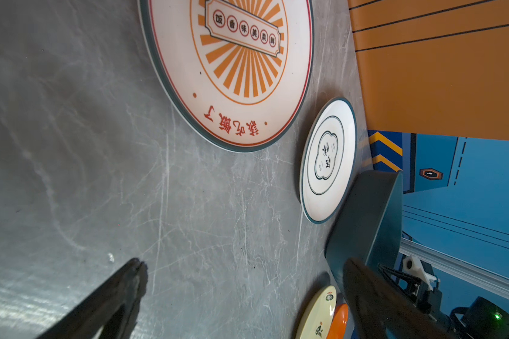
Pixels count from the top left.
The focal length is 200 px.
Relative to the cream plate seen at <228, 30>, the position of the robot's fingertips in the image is lower.
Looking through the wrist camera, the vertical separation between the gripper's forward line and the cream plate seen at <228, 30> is 10 cm up.
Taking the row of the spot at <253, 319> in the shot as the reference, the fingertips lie above it.
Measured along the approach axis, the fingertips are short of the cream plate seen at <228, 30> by 13 cm.
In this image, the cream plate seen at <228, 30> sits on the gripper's left.
